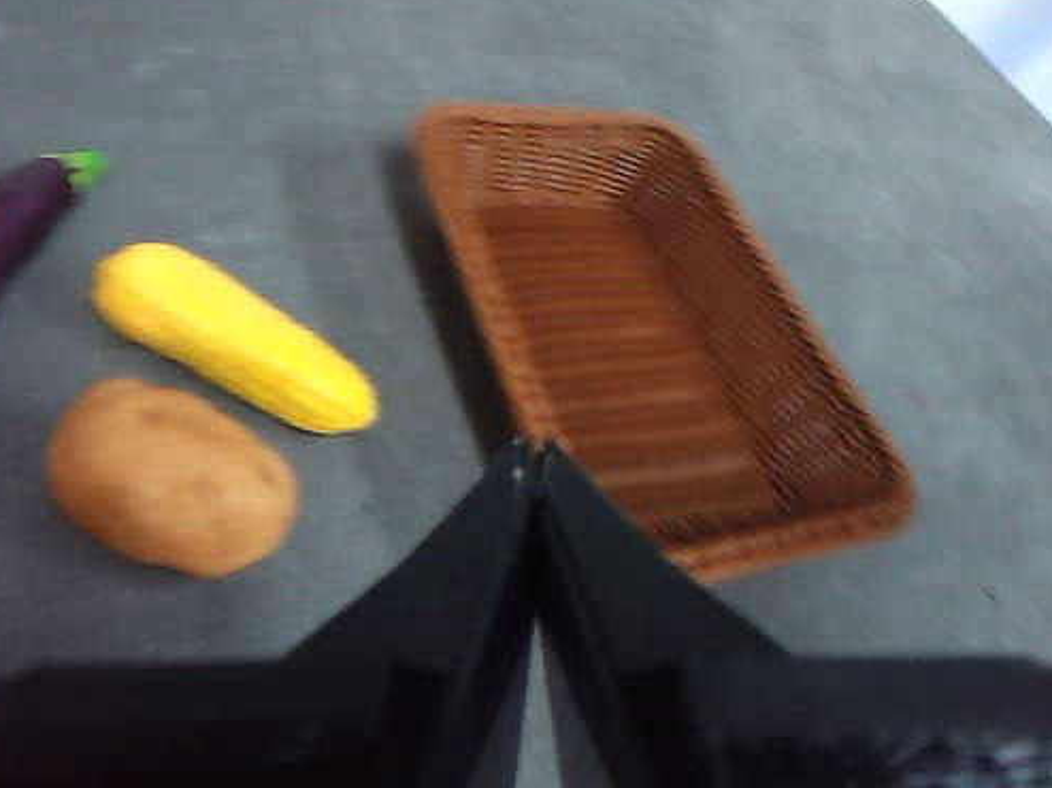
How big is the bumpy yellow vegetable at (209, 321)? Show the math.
Actual span ≈ 13.5 cm
Edge pixels: (101, 263), (377, 411)
Apparent span = sqrt((377 - 101)^2 + (411 - 263)^2) = 313 px
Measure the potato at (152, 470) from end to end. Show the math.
Actual span ≈ 9.2 cm
Edge pixels: (64, 414), (276, 549)
Apparent span = sqrt((276 - 64)^2 + (549 - 414)^2) = 251 px
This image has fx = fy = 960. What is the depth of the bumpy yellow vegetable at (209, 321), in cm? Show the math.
Depth = focal length * actual span / apparent span = 960 * 13.5 / 313 = 41.4 cm
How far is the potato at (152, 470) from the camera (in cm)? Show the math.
Depth = focal length * actual span / apparent span = 960 * 9.2 / 251 = 35.2 cm
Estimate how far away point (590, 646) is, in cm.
8.4
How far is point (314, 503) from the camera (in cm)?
41.8
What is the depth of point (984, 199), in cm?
83.4
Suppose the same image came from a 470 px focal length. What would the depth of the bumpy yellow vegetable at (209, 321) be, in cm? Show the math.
Depth = focal length * actual span / apparent span = 470 * 13.5 / 313 = 20.3 cm
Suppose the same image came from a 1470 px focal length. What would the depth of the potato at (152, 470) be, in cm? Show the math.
Depth = focal length * actual span / apparent span = 1470 * 9.2 / 251 = 53.9 cm
